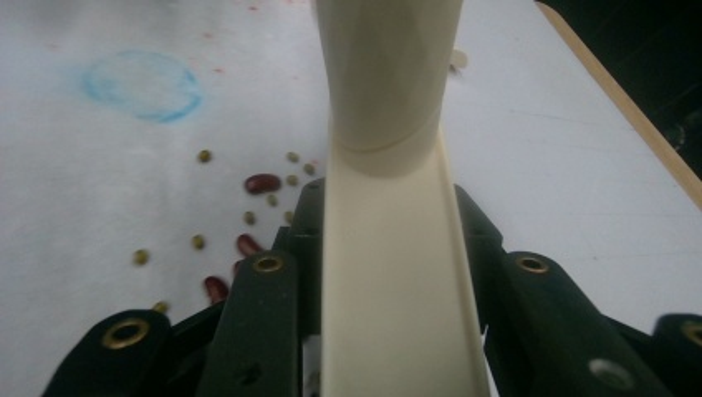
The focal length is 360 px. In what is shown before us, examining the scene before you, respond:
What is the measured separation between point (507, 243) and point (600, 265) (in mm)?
65

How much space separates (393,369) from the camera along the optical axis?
0.06 meters

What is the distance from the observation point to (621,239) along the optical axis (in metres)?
0.23

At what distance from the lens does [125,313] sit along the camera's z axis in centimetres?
6.4

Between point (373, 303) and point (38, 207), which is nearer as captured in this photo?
point (373, 303)

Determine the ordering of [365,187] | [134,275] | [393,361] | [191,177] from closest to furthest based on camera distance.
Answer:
1. [393,361]
2. [365,187]
3. [134,275]
4. [191,177]

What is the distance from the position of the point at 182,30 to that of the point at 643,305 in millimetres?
295

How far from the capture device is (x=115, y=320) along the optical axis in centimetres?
6.2

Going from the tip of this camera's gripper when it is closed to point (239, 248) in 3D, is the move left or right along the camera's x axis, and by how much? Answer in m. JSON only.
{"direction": "left", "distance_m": 0.051}

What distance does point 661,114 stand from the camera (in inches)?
51.40

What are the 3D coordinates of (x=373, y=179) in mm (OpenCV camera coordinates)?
(6, -5, 91)

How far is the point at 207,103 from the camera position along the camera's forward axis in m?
0.17

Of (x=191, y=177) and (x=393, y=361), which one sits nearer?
(x=393, y=361)

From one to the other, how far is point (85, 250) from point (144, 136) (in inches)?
2.13

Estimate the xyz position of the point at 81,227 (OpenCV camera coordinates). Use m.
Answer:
(-0.092, 0.010, 0.122)

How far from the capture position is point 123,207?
13.1cm

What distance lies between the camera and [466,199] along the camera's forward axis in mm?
93

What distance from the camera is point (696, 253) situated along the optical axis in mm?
244

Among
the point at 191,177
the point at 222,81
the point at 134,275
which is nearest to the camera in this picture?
the point at 134,275

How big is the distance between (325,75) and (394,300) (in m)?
0.17

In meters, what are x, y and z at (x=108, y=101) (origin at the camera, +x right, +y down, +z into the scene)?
(-0.104, -0.042, 0.154)

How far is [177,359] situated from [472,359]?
0.172 feet

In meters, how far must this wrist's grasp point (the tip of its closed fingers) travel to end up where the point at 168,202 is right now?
0.08

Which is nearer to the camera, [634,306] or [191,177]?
[191,177]

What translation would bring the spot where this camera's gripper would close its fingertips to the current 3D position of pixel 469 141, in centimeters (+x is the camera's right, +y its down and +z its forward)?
(6.7, -4.5, 11.6)

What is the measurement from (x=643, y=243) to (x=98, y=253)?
29.5 centimetres

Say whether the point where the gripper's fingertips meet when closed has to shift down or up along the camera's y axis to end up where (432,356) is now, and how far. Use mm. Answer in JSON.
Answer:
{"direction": "down", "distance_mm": 20}
